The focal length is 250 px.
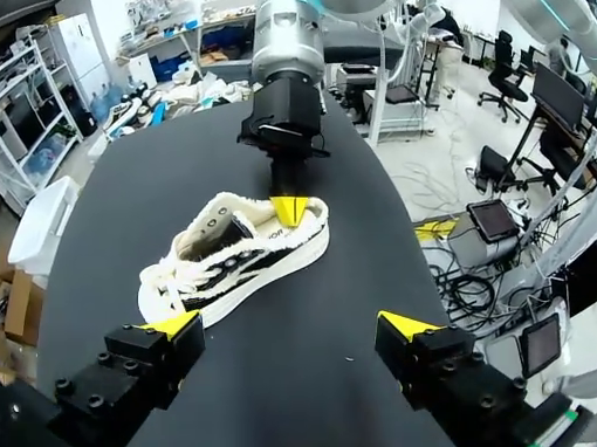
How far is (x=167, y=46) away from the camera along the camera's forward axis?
2848mm

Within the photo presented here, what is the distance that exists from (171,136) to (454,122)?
2.45 meters

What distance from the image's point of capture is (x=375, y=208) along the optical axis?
357mm

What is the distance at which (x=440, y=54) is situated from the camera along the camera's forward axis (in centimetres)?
165.9

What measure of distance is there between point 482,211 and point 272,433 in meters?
1.06

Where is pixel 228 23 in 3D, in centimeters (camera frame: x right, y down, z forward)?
(-105.8, -314.1, 282.3)

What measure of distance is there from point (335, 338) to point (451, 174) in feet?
5.54

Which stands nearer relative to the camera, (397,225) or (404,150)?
(397,225)

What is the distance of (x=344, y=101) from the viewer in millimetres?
1888

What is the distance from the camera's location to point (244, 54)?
10.021 feet

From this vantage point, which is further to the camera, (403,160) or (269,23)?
(403,160)

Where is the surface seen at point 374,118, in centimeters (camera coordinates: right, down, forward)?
(50.1, -69.3, 148.0)

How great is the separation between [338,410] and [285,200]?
9.62 inches

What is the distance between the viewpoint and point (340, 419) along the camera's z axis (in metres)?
0.20

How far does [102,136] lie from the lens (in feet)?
4.69

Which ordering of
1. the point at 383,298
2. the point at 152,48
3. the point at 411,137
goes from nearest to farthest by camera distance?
the point at 383,298 → the point at 411,137 → the point at 152,48

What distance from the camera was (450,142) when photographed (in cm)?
172.4
